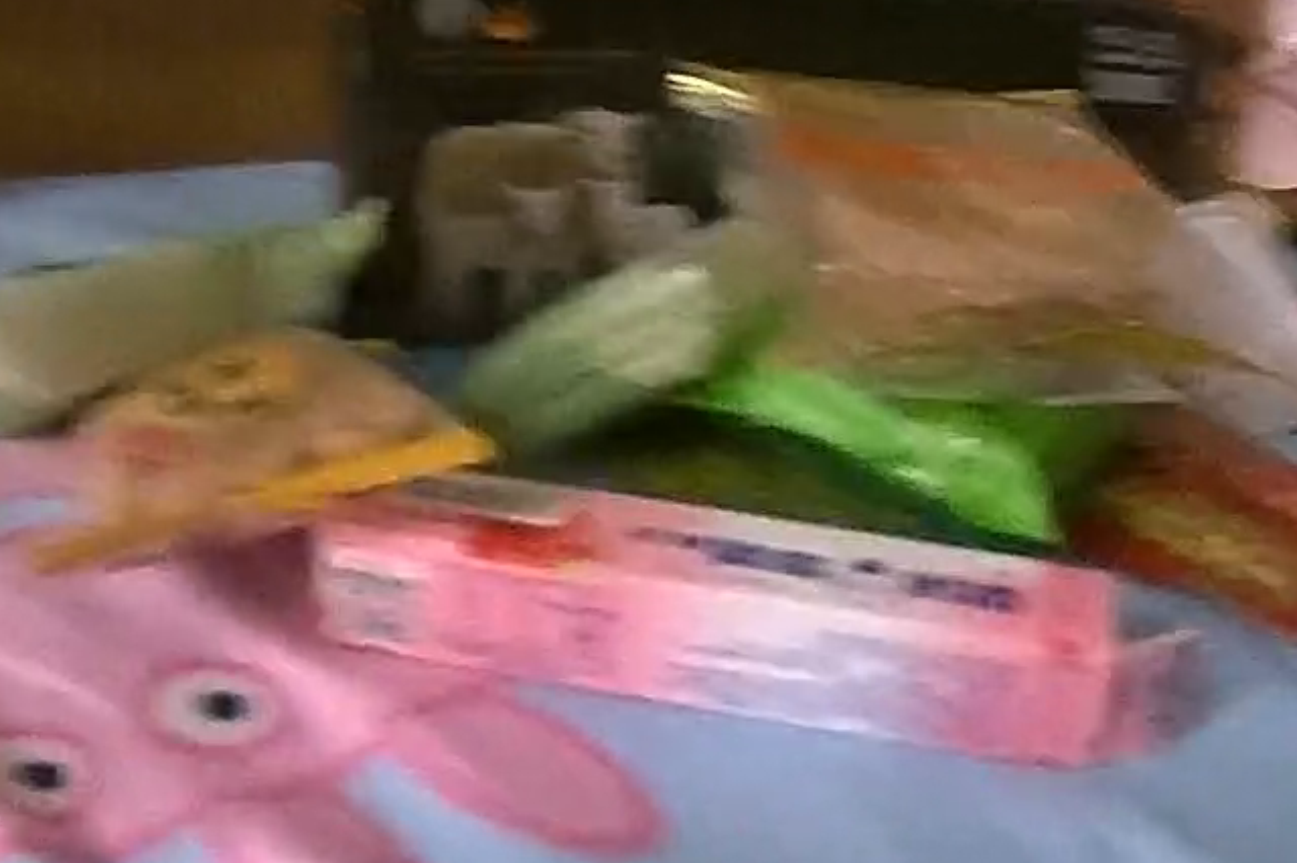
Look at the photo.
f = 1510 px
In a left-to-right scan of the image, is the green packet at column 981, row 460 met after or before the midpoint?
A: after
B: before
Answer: A
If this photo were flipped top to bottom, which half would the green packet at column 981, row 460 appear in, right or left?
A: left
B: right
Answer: B
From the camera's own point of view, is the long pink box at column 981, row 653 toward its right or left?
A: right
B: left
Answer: A
